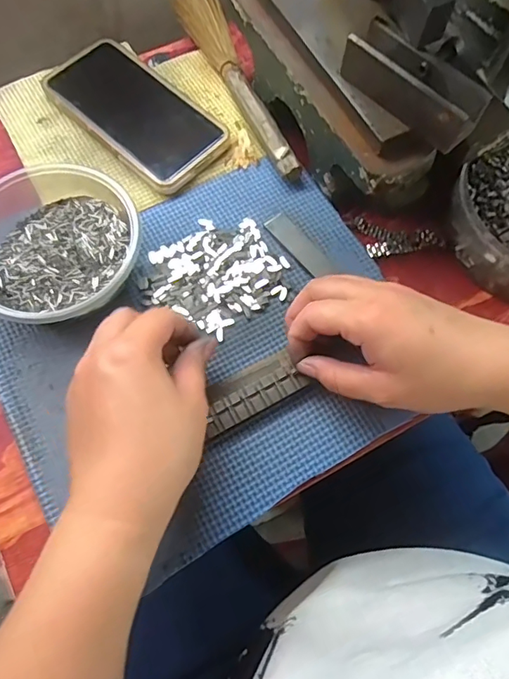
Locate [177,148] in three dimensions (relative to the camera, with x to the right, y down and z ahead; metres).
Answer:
(-0.060, -0.150, 0.387)

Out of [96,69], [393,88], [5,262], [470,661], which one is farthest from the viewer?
[96,69]

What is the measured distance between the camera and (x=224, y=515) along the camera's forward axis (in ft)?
0.982

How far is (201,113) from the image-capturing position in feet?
1.312

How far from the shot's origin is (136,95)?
1.329 feet

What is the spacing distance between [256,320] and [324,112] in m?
0.149

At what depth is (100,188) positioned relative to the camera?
0.336m

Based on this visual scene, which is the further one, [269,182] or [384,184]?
[269,182]

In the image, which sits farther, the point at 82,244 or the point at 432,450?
the point at 432,450

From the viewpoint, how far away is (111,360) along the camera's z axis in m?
0.242

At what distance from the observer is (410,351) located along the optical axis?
0.264 m

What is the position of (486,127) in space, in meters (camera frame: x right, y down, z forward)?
(0.155, -0.141, 0.329)

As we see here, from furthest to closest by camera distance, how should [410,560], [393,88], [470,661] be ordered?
[410,560]
[393,88]
[470,661]

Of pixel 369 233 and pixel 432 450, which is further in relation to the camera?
pixel 432 450

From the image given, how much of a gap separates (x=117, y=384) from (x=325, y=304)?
0.416ft

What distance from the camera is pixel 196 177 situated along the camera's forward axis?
38.9 centimetres

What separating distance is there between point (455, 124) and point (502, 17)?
0.120 metres

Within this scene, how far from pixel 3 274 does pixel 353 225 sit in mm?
255

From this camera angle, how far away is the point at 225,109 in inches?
16.49

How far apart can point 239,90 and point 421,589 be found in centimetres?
40.2

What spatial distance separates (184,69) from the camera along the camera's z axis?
434 millimetres

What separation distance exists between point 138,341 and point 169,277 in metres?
0.110

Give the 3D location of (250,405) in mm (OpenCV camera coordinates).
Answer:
(-2, 42, 314)
